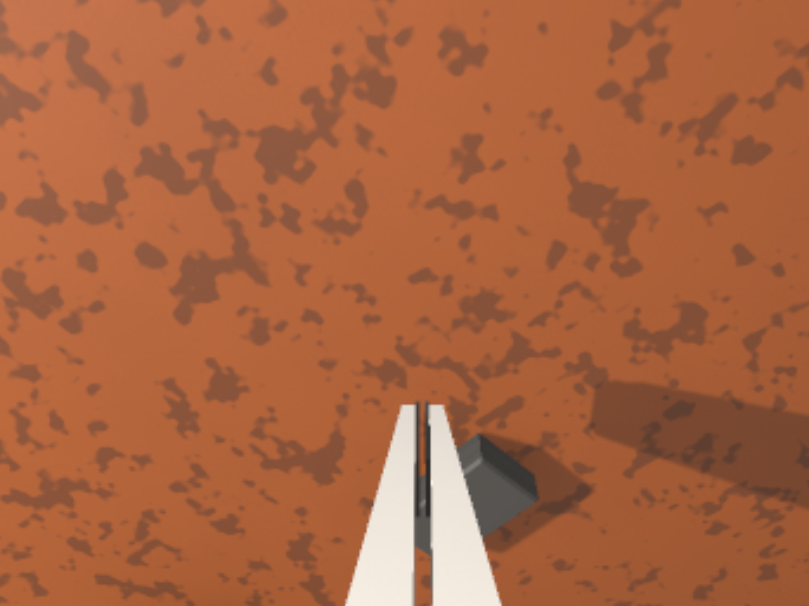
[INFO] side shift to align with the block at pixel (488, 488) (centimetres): right 1.6
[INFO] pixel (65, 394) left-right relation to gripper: left
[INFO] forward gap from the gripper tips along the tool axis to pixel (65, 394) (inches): 1.1
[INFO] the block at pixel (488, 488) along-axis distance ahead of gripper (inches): 0.7
